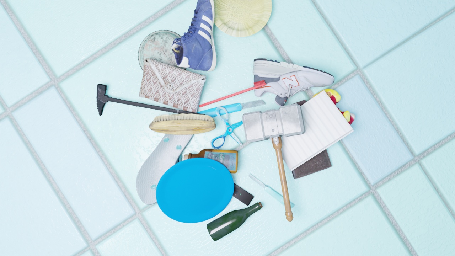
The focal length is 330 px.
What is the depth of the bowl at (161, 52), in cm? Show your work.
Opposite edges: (141, 68), (180, 36)
True size across the line of sight: about 15.3 cm
Size in pixels = sqrt((180 - 141)^2 + (68 - 36)^2) = 50 px
Depth = focal length * true size / size in pixels = 330 * 15.3 / 50 = 101.0 cm
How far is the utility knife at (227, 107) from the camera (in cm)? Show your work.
Opposite edges: (202, 114), (264, 101)
True size across the line of sight: about 18.9 cm
Size in pixels = sqrt((264 - 202)^2 + (114 - 101)^2) = 63 px
Depth = focal length * true size / size in pixels = 330 * 18.9 / 63 = 99.0 cm
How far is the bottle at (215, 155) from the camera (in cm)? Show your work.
Opposite edges: (183, 159), (238, 161)
True size across the line of sight: about 16.0 cm
Size in pixels = sqrt((238 - 183)^2 + (161 - 159)^2) = 55 px
Depth = focal length * true size / size in pixels = 330 * 16.0 / 55 = 96.0 cm
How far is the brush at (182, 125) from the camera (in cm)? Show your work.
Opposite edges: (149, 124), (215, 124)
True size across the line of sight: about 18.9 cm
Size in pixels = 215 - 149 = 66 px
Depth = focal length * true size / size in pixels = 330 * 18.9 / 66 = 94.5 cm
